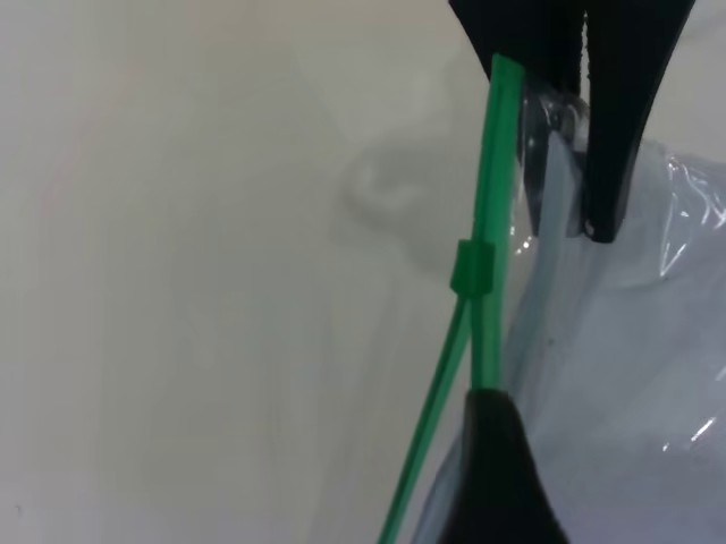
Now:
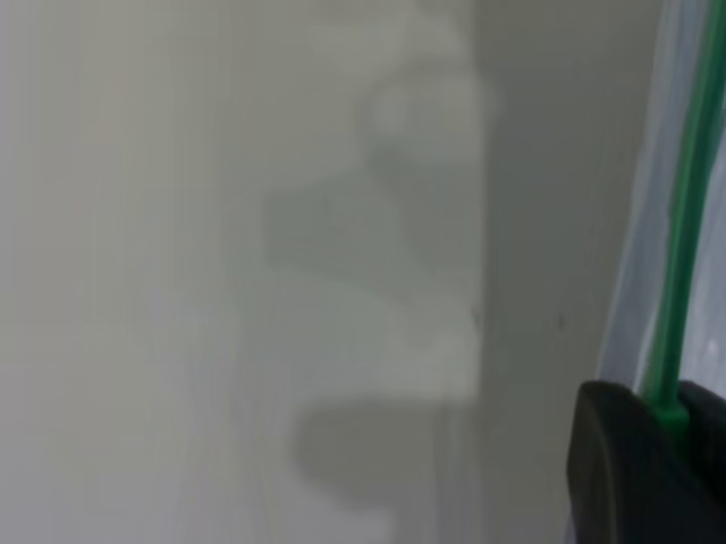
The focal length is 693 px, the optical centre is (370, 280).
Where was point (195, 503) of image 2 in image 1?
out of view
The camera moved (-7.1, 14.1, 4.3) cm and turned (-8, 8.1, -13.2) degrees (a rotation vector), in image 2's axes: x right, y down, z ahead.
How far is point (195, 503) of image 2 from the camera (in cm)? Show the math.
Match in image 1: out of view, so can't triangulate
Depth by eye ≈ 23.7 cm
